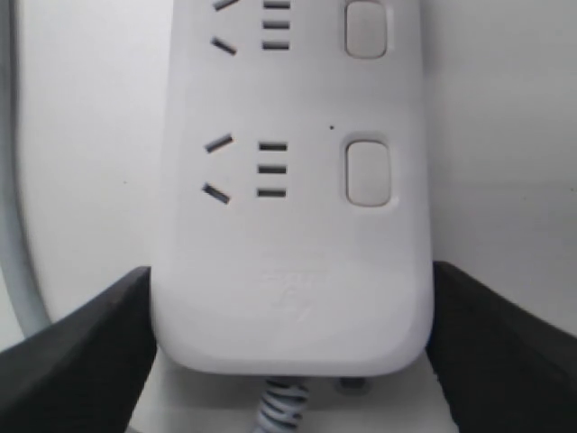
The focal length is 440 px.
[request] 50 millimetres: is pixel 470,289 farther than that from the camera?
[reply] Yes
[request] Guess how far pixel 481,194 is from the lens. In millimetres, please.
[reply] Looks like 148 millimetres.
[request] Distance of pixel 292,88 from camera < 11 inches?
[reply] Yes
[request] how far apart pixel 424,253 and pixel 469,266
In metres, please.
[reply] It comes to 0.044 metres.
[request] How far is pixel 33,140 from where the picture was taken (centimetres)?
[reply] Roughly 15.2 centimetres from the viewpoint.
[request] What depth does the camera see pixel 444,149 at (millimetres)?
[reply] Its depth is about 151 millimetres.
